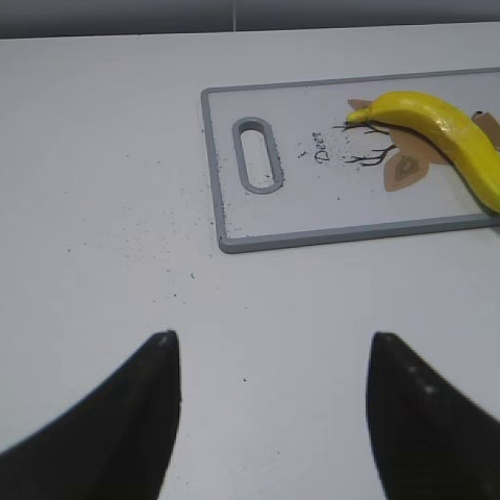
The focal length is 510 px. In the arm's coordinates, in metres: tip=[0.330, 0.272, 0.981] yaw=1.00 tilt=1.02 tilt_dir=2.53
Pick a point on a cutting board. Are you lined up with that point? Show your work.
Cutting board: at (273, 225)
Spot straight below the gripper: below the picture
Gap right in the picture ~ 0.021 m
Gap up in the picture ~ 0.231 m
Picture right, in the arm's axes = (cos(yaw), sin(yaw)) = (cos(1.00), sin(1.00)) = (0.540, 0.841)
Picture up, in the arm's axes = (-sin(yaw), cos(yaw)) = (-0.841, 0.540)
Move = gap right * picture right + gap up * picture up = 0.021 * (0.540, 0.841) + 0.231 * (-0.841, 0.540) = (-0.183, 0.142) m
New position = tip + move = (0.330, 0.272) + (-0.183, 0.142) = (0.147, 0.414) m
Distance to move = sqrt((-0.183)**2 + 0.142**2) = 0.232 m
Lined up (within 0.02 m)? 0.232 >= 0.02, so no
